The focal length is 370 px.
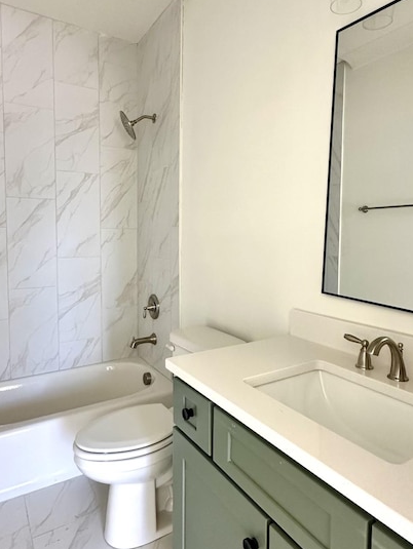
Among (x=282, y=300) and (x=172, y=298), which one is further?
(x=172, y=298)

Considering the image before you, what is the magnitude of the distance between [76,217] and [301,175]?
66.3 inches

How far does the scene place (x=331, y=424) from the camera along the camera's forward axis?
1042 mm

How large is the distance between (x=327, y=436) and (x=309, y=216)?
0.79 meters

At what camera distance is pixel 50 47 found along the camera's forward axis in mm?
2264

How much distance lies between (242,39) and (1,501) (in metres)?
2.40

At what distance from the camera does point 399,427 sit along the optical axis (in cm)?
92

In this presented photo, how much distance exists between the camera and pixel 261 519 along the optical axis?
0.82 metres

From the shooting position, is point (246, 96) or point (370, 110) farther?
point (246, 96)

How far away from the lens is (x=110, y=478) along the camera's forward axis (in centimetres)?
149

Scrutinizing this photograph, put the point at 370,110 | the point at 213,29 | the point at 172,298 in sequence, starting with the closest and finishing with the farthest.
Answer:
the point at 370,110 < the point at 213,29 < the point at 172,298

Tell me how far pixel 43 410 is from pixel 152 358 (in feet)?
2.44

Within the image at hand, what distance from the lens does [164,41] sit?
2.16m

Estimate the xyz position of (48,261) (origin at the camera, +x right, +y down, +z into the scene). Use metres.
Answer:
(-1.02, -0.10, 2.43)

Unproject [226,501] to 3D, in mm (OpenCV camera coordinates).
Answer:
(49, 545, 933)

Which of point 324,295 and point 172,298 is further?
point 172,298

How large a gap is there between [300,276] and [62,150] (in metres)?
1.83

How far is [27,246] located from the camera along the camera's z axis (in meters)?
2.35

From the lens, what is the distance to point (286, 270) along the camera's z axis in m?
1.41

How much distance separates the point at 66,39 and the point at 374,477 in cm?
275

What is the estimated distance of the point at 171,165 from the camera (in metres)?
2.16

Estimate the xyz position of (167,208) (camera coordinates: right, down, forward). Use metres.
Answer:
(-0.23, -0.41, 2.24)

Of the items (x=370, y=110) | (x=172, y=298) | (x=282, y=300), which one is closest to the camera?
(x=370, y=110)
